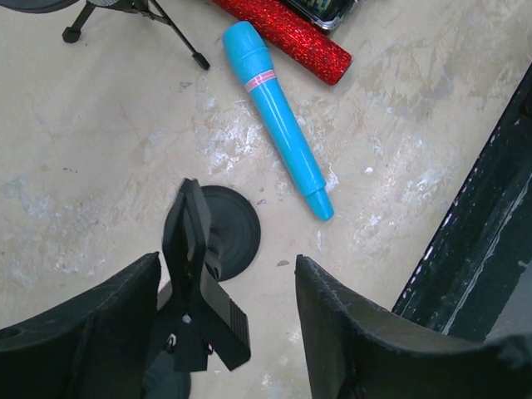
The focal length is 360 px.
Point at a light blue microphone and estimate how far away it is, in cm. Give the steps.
Position in the image: (247, 50)
Opposite edges: (235, 24), (319, 218)
Apparent size = sqrt((319 - 235)^2 + (218 - 24)^2) = 211 px
True size: about 22.9 cm
Depth = focal length * true size / apparent size = 360 * 22.9 / 211 = 39.1 cm
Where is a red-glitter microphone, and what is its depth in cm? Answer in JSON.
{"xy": [278, 24], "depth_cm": 38.7}
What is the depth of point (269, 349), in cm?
41.5
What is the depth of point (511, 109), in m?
0.43
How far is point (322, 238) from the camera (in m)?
0.42
